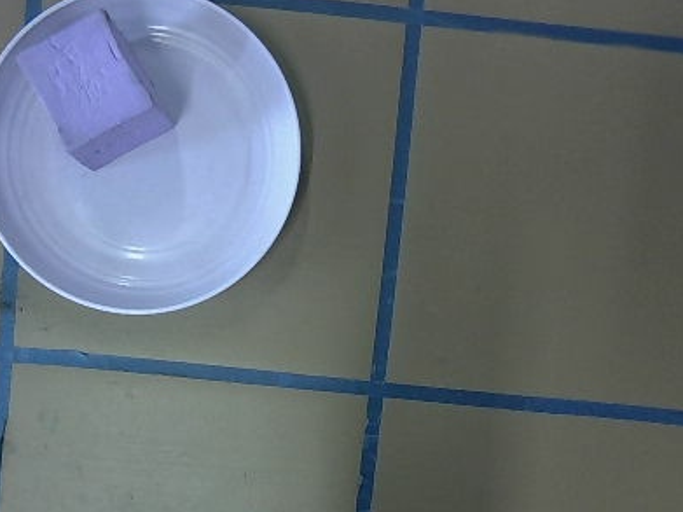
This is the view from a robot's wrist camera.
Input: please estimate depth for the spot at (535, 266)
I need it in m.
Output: Roughly 0.528 meters.
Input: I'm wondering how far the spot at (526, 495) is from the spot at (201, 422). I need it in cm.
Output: It comes to 21.7 centimeters.
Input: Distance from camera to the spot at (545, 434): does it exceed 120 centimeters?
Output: no
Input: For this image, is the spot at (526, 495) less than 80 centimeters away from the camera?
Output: yes
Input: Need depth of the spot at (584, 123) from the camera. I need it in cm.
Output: That's 53.2 centimeters.
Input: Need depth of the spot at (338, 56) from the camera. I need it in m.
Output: Approximately 0.525 meters.
